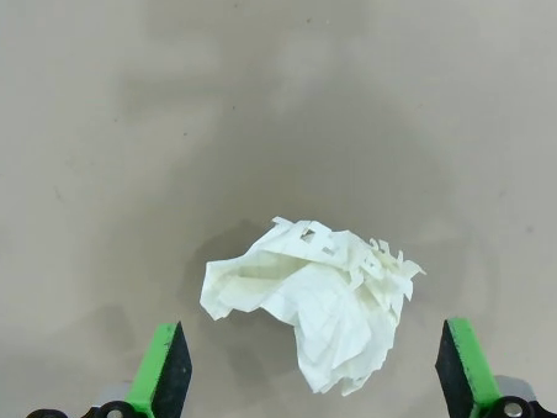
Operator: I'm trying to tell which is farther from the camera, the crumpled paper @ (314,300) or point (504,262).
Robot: Point (504,262).
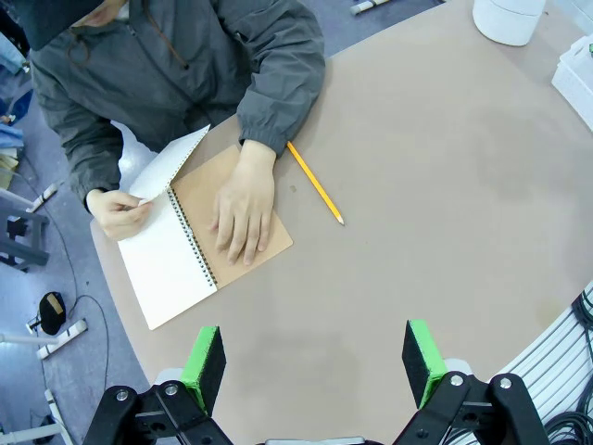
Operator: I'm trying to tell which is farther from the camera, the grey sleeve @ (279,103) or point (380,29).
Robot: Point (380,29).
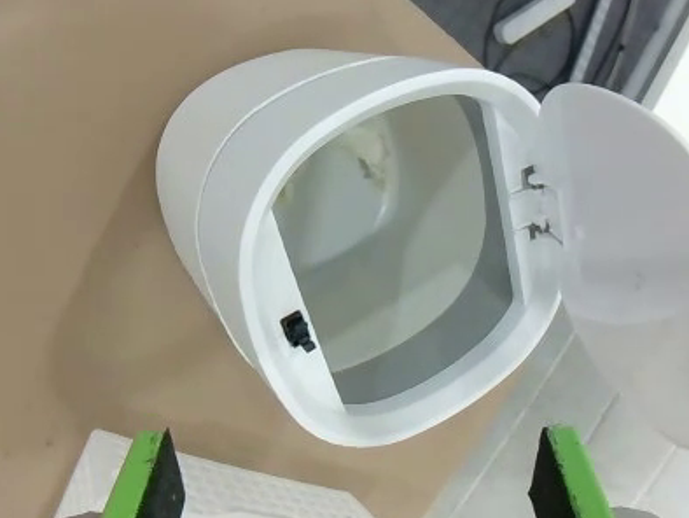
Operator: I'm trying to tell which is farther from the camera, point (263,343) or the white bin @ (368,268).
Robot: The white bin @ (368,268).
